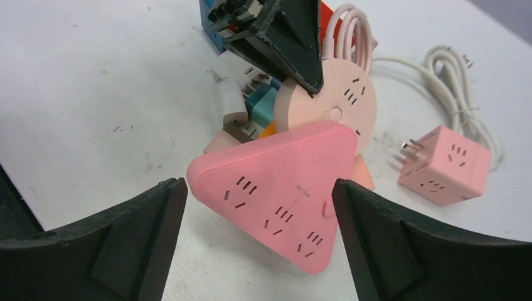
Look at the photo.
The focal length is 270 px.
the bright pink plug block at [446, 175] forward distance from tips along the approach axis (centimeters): 7
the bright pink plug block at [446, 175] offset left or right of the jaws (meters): 0.19 to the right
